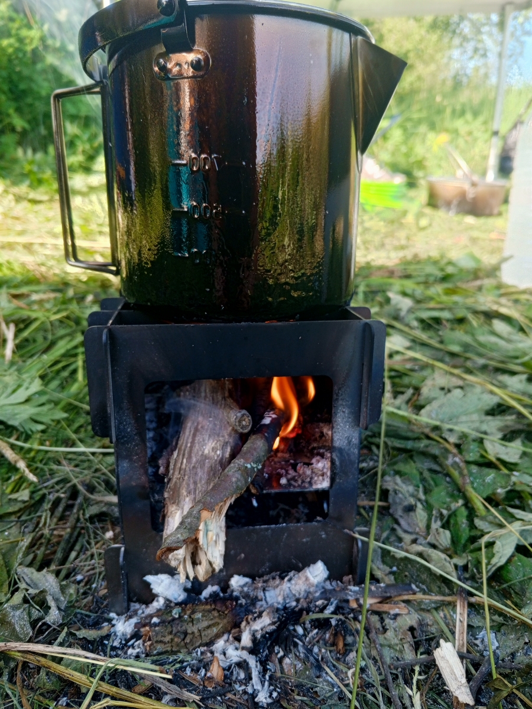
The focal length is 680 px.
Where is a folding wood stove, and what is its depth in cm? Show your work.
Pixel: (230, 355)
Edges: (98, 435), (379, 411)
Apparent span = √((379 - 98)² + (435 - 411)²) = 282 px
Physical span ≈ 13.9 cm
Depth = focal length · physical span / apparent span = 680 · 13.9 / 282 = 33.5 cm
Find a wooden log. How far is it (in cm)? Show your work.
Pixel: (201, 456)
Edges: (182, 578), (212, 380)
Apparent span = √((212 - 182)² + (578 - 380)²) = 200 px
Physical span ≈ 10.6 cm
Depth = focal length · physical span / apparent span = 680 · 10.6 / 200 = 36.0 cm
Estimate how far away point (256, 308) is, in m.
0.318
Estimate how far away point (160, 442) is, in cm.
39.3
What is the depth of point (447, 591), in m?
0.368
